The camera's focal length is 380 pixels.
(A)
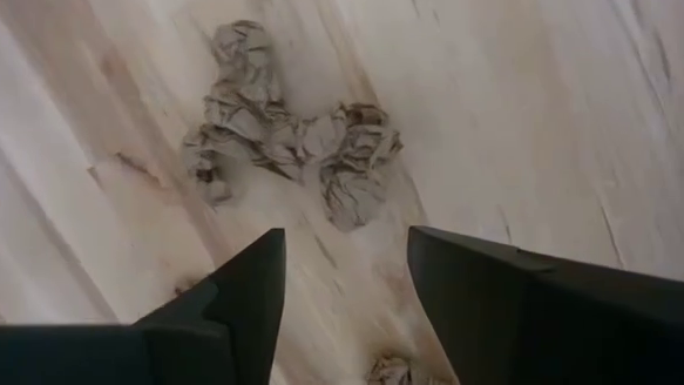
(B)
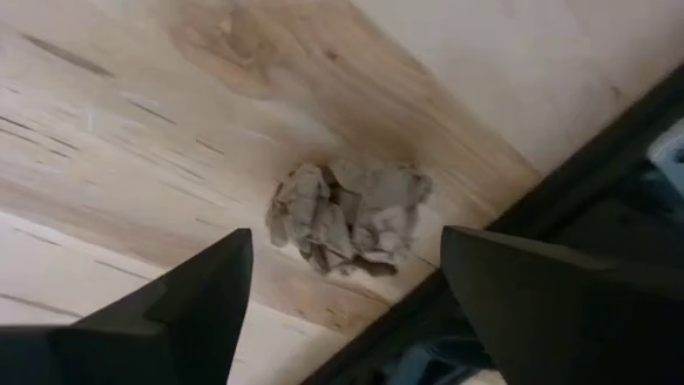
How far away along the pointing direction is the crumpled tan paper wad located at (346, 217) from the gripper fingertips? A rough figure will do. The crumpled tan paper wad located at (346, 217): 4 cm.
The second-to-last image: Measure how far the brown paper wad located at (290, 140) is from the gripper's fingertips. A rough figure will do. The brown paper wad located at (290, 140) is 11 cm away.
